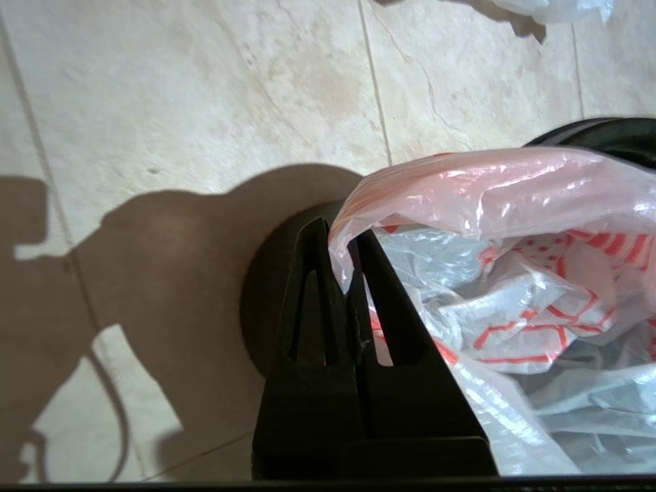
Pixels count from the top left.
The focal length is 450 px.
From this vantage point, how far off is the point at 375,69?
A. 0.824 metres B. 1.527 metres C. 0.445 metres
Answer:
C
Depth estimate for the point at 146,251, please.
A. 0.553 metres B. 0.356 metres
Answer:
B
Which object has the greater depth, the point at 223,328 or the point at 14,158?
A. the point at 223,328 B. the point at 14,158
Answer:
A
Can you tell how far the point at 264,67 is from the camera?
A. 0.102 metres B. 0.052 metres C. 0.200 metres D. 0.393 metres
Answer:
D
